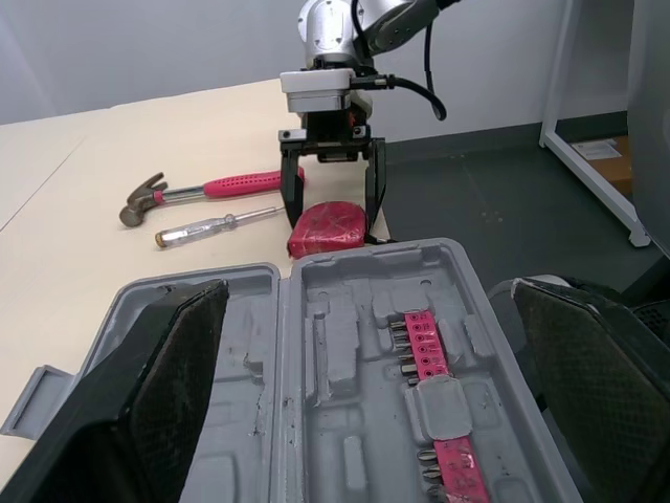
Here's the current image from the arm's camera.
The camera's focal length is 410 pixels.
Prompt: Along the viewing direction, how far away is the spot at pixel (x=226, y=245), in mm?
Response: Looking through the camera, the spot at pixel (x=226, y=245) is about 345 millimeters away.

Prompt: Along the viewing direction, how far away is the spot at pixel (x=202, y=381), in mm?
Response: Looking through the camera, the spot at pixel (x=202, y=381) is about 79 millimeters away.

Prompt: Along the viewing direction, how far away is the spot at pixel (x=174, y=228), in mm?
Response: Looking through the camera, the spot at pixel (x=174, y=228) is about 359 millimeters away.

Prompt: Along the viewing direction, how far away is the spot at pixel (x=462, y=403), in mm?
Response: Looking through the camera, the spot at pixel (x=462, y=403) is about 197 millimeters away.

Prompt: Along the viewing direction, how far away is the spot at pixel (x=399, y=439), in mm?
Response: Looking through the camera, the spot at pixel (x=399, y=439) is about 200 millimeters away.

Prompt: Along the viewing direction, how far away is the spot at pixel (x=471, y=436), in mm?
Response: Looking through the camera, the spot at pixel (x=471, y=436) is about 195 millimeters away.

